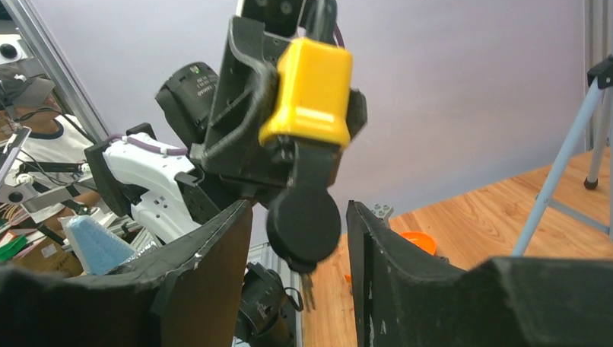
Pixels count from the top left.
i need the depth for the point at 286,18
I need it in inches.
9.3 in.
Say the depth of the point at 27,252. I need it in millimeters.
2435 mm.
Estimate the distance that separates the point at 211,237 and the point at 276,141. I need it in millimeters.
38 mm.
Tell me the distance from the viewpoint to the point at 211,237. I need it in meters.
0.100 m.
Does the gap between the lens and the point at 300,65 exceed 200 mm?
Nope.
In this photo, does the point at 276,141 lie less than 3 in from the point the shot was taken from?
Nope.
